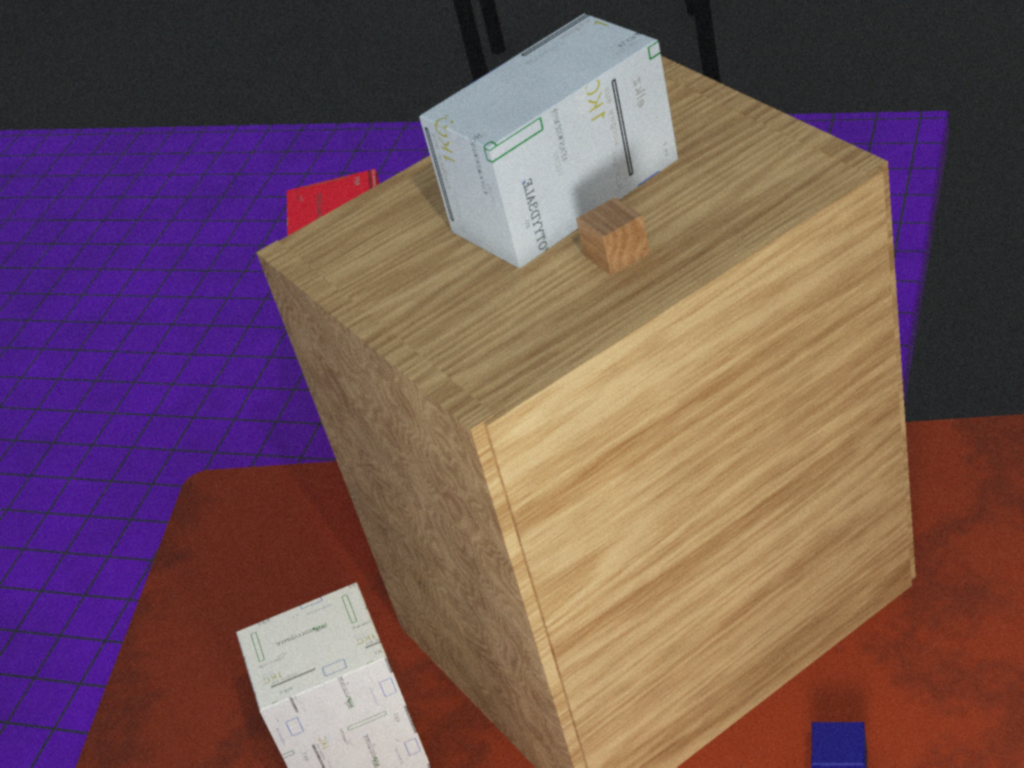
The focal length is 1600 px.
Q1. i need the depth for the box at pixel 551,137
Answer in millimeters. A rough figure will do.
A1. I'd estimate 820 millimeters.

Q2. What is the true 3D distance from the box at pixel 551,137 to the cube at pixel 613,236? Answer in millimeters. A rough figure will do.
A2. Roughly 61 millimeters in a straight line.

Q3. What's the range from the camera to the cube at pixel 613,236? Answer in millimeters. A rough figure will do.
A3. Roughly 811 millimeters.

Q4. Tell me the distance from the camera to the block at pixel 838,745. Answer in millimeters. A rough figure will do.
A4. 937 millimeters or so.

